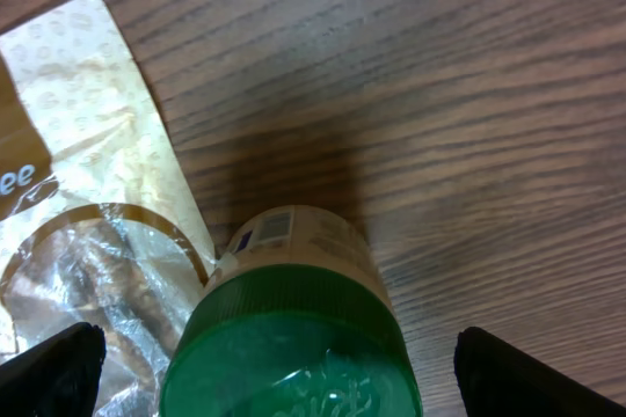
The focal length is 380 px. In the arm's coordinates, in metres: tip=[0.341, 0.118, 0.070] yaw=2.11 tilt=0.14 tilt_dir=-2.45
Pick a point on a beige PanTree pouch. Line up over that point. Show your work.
Beige PanTree pouch: pixel (64, 238)
Spot straight below the gripper: (285, 344)
Error right in the image ≈ -0.088 m
Error up in the image ≈ 0.007 m
Image right, in the arm's axes = (cos(yaw), sin(yaw)) = (cos(2.11), sin(2.11)) = (-0.513, 0.858)
Image up, in the arm's axes = (-sin(yaw), cos(yaw)) = (-0.858, -0.513)
Move = error right * image right + error up * image up = -0.088 * (-0.513, 0.858) + 0.007 * (-0.858, -0.513) = (0.039, -0.079) m
Target = tip + move = (0.341, 0.118) + (0.039, -0.079) = (0.380, 0.039) m
Length of the move = sqrt(0.039^2 + (-0.079)^2) = 0.088 m
Lined up before moving (within 0.02 m)? 0.088 >= 0.02, so no
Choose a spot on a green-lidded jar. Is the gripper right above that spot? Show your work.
Green-lidded jar: pixel (291, 352)
Spot straight below the gripper: (285, 344)
Error right in the image ≈ 0.002 m
Error up in the image ≈ 0.008 m (as if seen from straight overhead; perspective puts the point's pixel below the landing spot)
Image right, in the arm's axes = (cos(yaw), sin(yaw)) = (cos(2.11), sin(2.11)) = (-0.513, 0.858)
Image up, in the arm's axes = (-sin(yaw), cos(yaw)) = (-0.858, -0.513)
Move = error right * image right + error up * image up = 0.002 * (-0.513, 0.858) + 0.008 * (-0.858, -0.513) = (-0.008, -0.002) m
Target = tip + move = (0.341, 0.118) + (-0.008, -0.002) = (0.333, 0.116) m
Length of the move = sqrt((-0.008)^2 + (-0.002)^2) = 0.008 m
Lined up (within 0.02 m)? 0.008 < 0.02, so yes
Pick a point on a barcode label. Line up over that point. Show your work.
Barcode label: pixel (275, 225)
Spot straight below the gripper: (285, 344)
Error right in the image ≈ -0.005 m
Error up in the image ≈ 0.016 m
Image right, in the arm's axes = (cos(yaw), sin(yaw)) = (cos(2.11), sin(2.11)) = (-0.513, 0.858)
Image up, in the arm's axes = (-sin(yaw), cos(yaw)) = (-0.858, -0.513)
Move = error right * image right + error up * image up = -0.005 * (-0.513, 0.858) + 0.016 * (-0.858, -0.513) = (-0.011, -0.012) m
Target = tip + move = (0.341, 0.118) + (-0.011, -0.012) = (0.330, 0.106) m
Length of the move = sqrt((-0.011)^2 + (-0.012)^2) = 0.016 m
Lined up before moving (within 0.02 m)? 0.016 < 0.02, so yes
